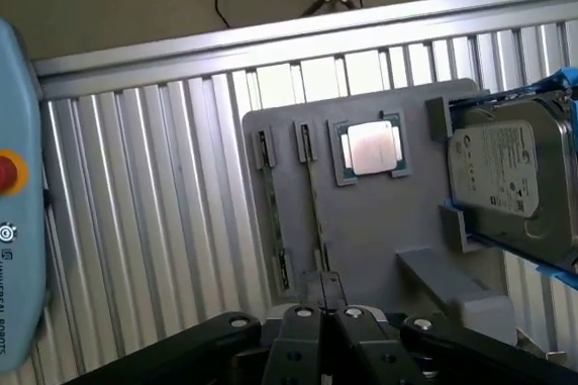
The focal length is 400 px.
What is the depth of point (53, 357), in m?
0.36
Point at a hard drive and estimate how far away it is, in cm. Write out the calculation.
Position in the image: (527, 191)
Opposite edges: (519, 95), (539, 262)
Apparent span = sqrt((539 - 519)^2 + (262 - 95)^2) = 168 px
Real span ≈ 10.2 cm
Distance = focal length * real span / apparent span = 400 * 10.2 / 168 = 24.3 cm
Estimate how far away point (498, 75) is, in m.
0.36
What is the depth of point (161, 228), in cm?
36.2
